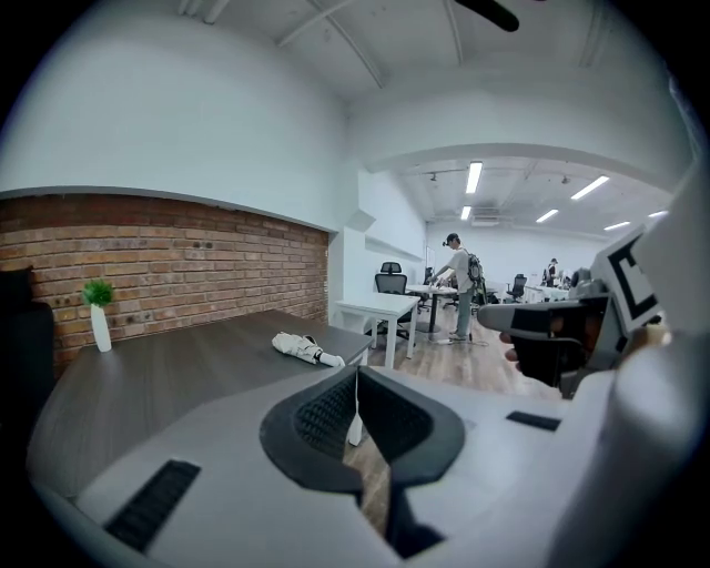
**What's the 3D distance the surface at column 490, row 259 to the surface at column 454, row 205, in metres? Round it. Tell me briefly.**
That's roughly 2.3 m.

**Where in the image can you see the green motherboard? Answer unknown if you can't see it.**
unknown

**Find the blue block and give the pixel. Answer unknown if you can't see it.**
unknown

